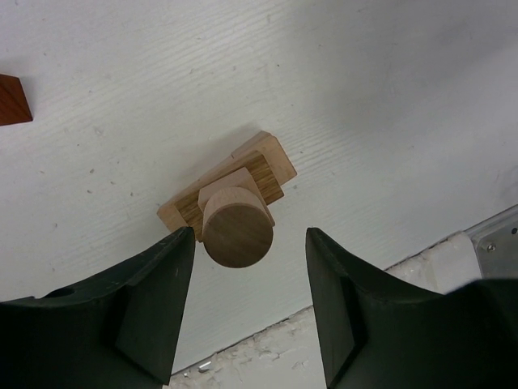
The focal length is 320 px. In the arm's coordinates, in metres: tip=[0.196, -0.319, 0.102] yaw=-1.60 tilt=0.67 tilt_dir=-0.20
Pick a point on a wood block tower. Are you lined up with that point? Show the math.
Wood block tower: at (267, 166)
Where the gripper would land if it went straight down: (246, 249)
Gap right in the picture ≈ 0.017 m
Gap up in the picture ≈ 0.035 m
Picture right, in the arm's axes = (cos(yaw), sin(yaw)) = (cos(-1.60), sin(-1.60)) = (-0.029, -1.000)
Picture up, in the arm's axes = (-sin(yaw), cos(yaw)) = (1.000, -0.029)
Move = gap right * picture right + gap up * picture up = 0.017 * (-0.029, -1.000) + 0.035 * (1.000, -0.029) = (0.035, -0.018) m
Goal = tip + move = (0.196, -0.319) + (0.035, -0.018) = (0.231, -0.337) m
Length of the move = sqrt(0.035^2 + (-0.018)^2) = 0.039 m
Lined up (within 0.02 m)? 0.039 >= 0.02, so no
